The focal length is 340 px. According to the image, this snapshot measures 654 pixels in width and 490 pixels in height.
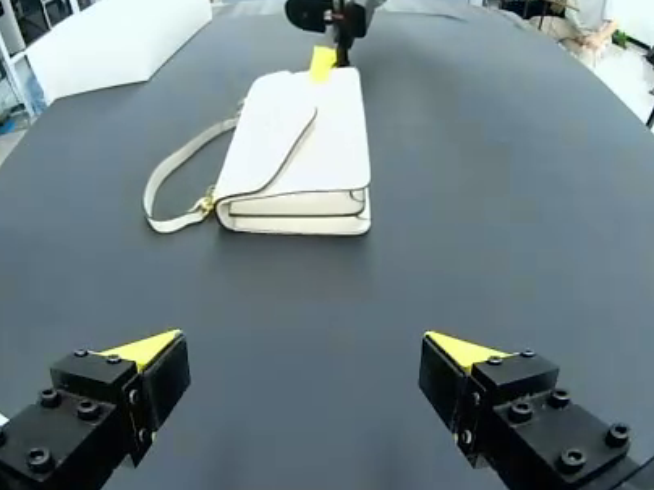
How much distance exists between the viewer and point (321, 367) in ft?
0.800

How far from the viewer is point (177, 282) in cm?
28.5

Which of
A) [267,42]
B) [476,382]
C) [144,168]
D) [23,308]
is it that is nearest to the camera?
[476,382]

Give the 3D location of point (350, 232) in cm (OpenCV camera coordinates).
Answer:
(2.1, -1.1, 30.2)

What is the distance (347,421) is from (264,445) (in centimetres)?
6.0

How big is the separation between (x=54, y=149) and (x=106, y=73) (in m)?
0.197

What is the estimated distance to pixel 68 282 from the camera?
0.915 feet

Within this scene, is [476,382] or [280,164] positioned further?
[280,164]

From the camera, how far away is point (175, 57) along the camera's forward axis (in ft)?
1.979

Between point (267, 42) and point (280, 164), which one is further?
point (267, 42)

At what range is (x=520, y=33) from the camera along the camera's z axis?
2.409ft

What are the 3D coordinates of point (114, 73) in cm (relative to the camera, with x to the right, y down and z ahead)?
(-40.8, -32.7, 50.7)

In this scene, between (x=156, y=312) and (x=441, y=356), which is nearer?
(x=441, y=356)

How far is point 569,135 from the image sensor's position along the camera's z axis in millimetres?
424

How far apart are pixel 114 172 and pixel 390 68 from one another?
0.467 m

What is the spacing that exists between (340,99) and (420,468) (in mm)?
338

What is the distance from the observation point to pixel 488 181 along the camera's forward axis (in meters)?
0.358

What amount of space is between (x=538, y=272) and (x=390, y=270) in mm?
150

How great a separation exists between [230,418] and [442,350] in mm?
185

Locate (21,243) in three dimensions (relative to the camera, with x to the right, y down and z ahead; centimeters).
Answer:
(-38.4, 0.7, 30.7)

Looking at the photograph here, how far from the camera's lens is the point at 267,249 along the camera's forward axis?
1.009 feet

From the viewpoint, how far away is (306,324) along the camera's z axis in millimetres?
265

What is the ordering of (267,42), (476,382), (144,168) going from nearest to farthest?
(476,382)
(144,168)
(267,42)
